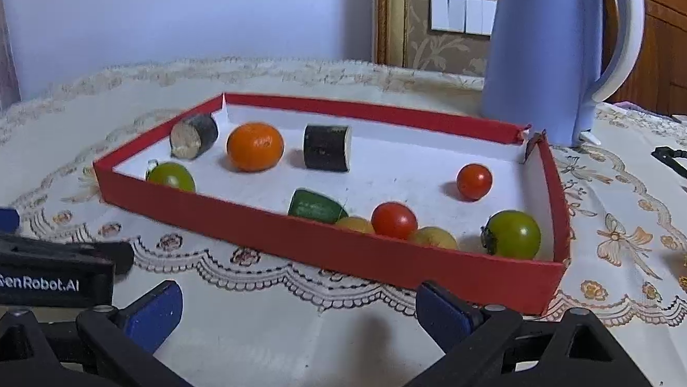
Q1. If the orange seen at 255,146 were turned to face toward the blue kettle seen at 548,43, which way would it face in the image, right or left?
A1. Right.

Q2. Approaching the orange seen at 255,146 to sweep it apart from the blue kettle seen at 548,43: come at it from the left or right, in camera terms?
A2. Right.

